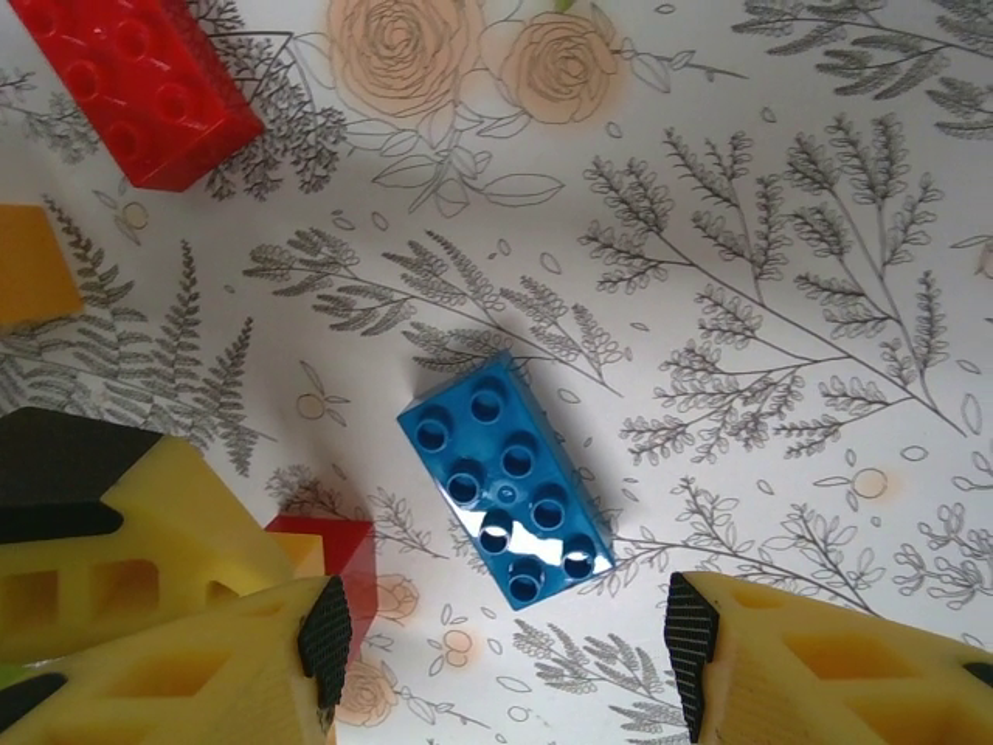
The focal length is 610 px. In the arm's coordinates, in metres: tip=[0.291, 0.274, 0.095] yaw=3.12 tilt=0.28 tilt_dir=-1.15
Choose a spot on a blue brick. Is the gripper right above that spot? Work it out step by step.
Blue brick: at (505, 481)
Spot straight below the gripper: (534, 467)
Gap right in the picture ≈ -0.008 m
Gap up in the picture ≈ -0.005 m
Picture right, in the arm's axes = (cos(yaw), sin(yaw)) = (cos(3.12), sin(3.12)) = (-1.000, 0.022)
Picture up, in the arm's axes = (-sin(yaw), cos(yaw)) = (-0.022, -1.000)
Move = gap right · picture right + gap up · picture up = -0.008 · (-1.000, 0.022) + (-0.005) · (-0.022, -1.000) = (0.008, 0.005) m
Target = tip + move = (0.291, 0.274) + (0.008, 0.005) = (0.299, 0.279) m
Length of the move = √(0.008² + 0.005²) = 0.009 m
Lined up (within 0.02 m)? 0.009 < 0.02, so yes
